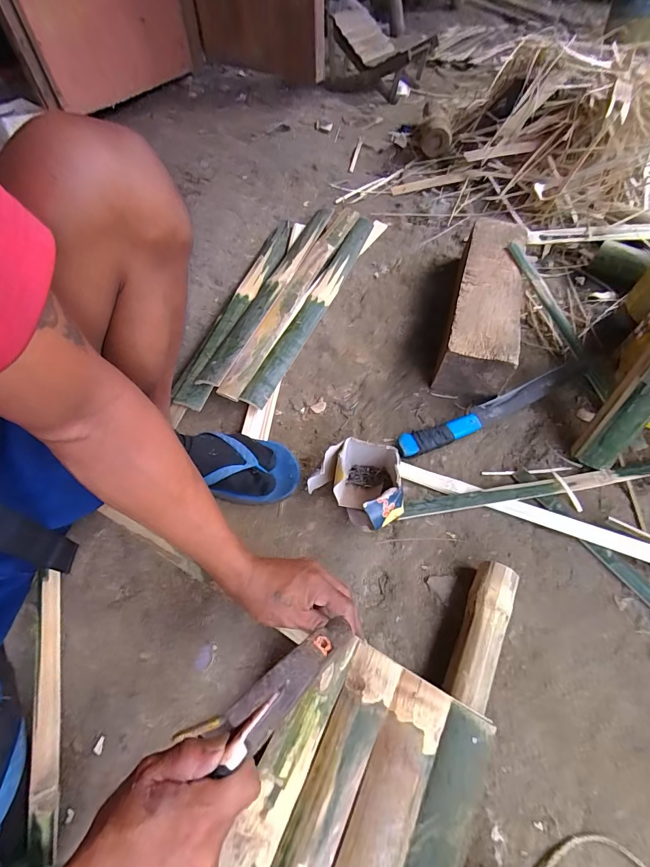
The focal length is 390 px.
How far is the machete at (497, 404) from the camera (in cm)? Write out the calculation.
Edge pixels: (398, 451), (576, 373)
Real span: about 31.3 cm
Span in the image = sqrt((576 - 398)^2 + (451 - 373)^2) = 194 px
Depth = focal length * real span / span in the image = 390 * 31.3 / 194 = 62.9 cm
